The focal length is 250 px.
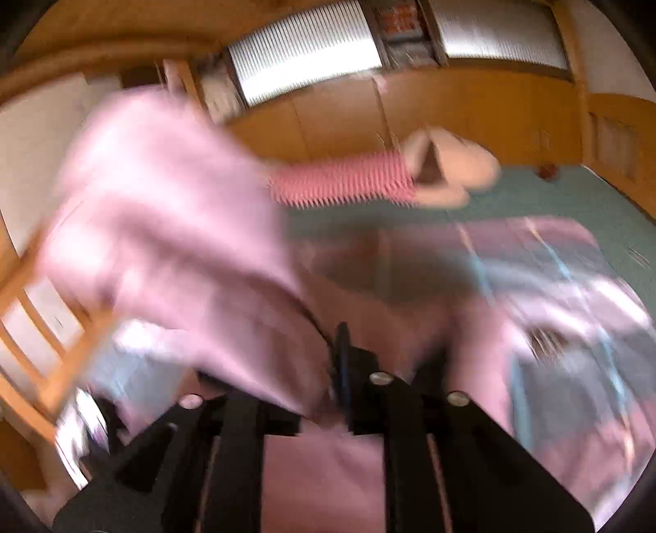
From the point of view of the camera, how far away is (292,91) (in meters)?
1.021

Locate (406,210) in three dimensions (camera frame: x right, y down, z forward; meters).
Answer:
(0.272, -0.187, 0.792)

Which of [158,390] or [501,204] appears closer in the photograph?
[158,390]

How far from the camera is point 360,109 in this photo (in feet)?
3.140

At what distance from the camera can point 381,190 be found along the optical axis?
830 mm

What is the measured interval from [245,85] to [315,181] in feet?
2.474

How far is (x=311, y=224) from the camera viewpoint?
90.7cm

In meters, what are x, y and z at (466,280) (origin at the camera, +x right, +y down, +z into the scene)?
(0.291, 0.026, 0.460)

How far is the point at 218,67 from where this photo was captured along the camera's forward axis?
3.056ft

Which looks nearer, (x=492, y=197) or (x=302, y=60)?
(x=492, y=197)

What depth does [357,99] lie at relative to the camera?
36.70 inches

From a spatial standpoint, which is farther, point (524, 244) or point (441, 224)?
point (441, 224)

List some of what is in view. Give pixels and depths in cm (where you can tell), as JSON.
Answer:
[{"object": "striped plush toy", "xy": [348, 185], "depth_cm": 87.6}, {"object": "pink garment", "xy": [172, 230]}]

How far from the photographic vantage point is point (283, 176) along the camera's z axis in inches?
38.74

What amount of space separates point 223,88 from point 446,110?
109.8 centimetres

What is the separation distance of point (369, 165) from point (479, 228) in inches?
18.37

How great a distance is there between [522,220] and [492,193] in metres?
0.199

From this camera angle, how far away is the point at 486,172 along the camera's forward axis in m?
0.667
